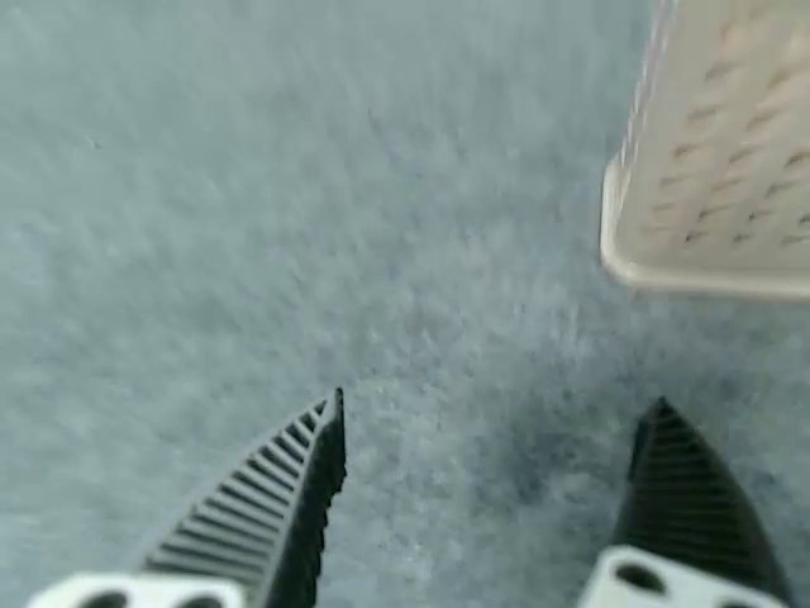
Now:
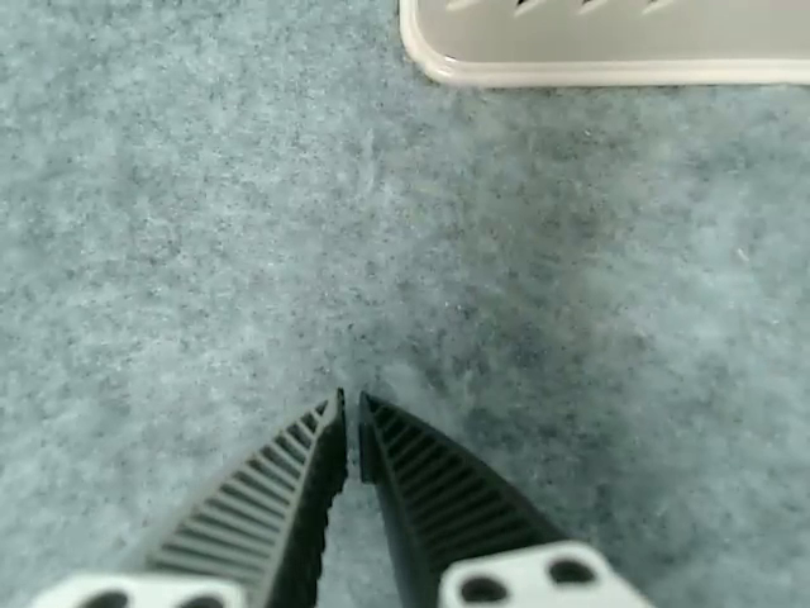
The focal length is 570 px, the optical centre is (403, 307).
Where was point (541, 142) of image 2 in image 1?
[696, 327]
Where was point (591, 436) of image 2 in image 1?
hidden
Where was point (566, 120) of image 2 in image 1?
[716, 315]
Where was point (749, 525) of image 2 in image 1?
out of view
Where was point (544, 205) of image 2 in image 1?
[698, 369]
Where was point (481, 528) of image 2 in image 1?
on the gripper
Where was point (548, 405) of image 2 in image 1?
hidden
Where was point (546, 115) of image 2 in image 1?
[701, 310]
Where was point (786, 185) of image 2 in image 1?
out of view
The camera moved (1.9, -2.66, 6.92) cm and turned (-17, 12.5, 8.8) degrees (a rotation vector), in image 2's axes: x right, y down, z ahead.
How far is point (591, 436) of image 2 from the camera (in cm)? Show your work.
Match in image 1: hidden, so can't triangulate
Depth ~ 12.6 cm
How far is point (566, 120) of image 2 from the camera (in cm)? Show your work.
Match in image 1: (716, 315)
Lens distortion: small
Corrected for the turn = (716, 315) rotated by (17, -12.5, -8.8) degrees = (565, 111)
Parallax in y = 111 - 120 = -9 px, too small to triangulate
Depth ~ 13.7 cm
